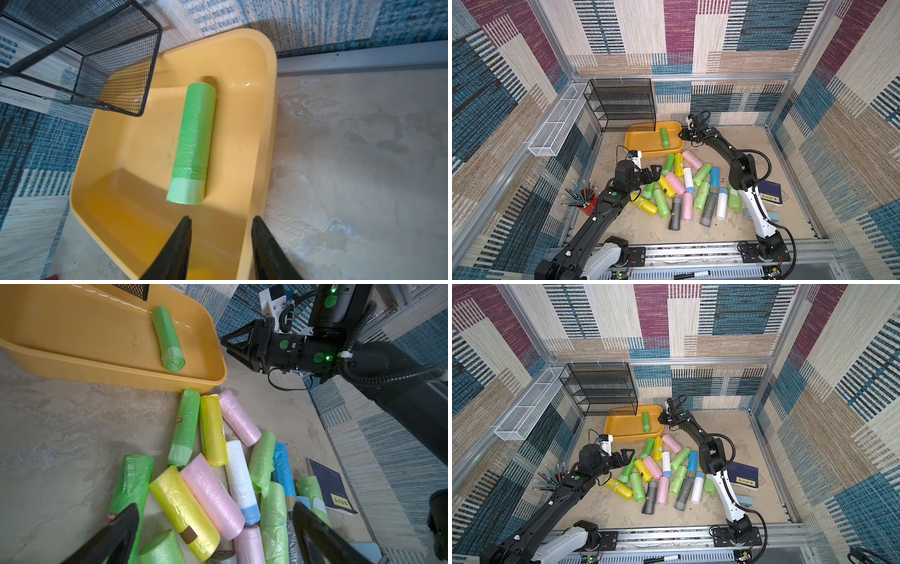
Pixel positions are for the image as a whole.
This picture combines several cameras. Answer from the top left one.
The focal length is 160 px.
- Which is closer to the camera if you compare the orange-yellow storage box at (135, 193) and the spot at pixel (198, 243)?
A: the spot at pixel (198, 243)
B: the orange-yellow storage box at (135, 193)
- A
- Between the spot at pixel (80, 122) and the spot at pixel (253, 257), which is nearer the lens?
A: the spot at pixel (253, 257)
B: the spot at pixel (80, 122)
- A
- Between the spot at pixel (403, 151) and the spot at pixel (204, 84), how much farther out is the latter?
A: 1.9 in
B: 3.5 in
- B
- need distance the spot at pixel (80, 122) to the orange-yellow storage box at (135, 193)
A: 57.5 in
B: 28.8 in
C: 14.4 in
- C
